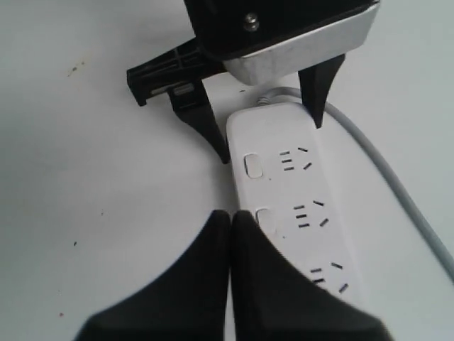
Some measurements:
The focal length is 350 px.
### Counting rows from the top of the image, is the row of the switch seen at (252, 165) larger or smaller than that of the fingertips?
Smaller

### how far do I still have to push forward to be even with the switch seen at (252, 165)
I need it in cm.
14 cm

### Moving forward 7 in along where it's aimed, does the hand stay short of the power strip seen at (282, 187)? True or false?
False

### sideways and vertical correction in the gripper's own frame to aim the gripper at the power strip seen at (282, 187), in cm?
Right by 4 cm, then down by 4 cm

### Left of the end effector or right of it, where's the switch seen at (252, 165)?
Right

